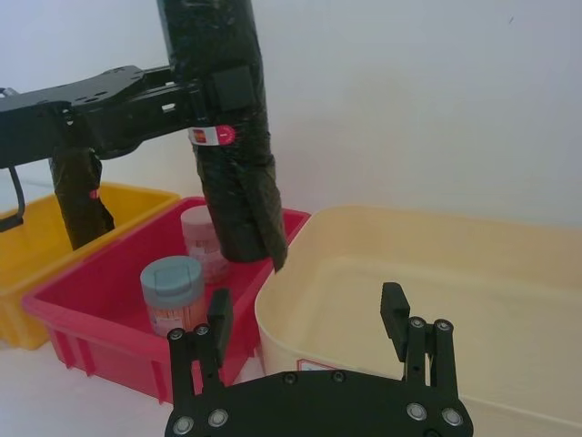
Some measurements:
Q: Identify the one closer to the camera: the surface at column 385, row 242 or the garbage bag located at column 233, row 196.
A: The garbage bag located at column 233, row 196, it seems.
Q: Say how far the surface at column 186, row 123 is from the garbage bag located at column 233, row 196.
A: I get 5.2cm.
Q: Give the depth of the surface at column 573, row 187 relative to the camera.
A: Roughly 37.2cm.
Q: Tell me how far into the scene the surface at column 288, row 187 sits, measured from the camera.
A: Approximately 51.0cm.
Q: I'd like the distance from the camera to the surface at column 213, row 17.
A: 15.9cm, roughly.
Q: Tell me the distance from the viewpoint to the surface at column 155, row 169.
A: Estimated at 58.8cm.
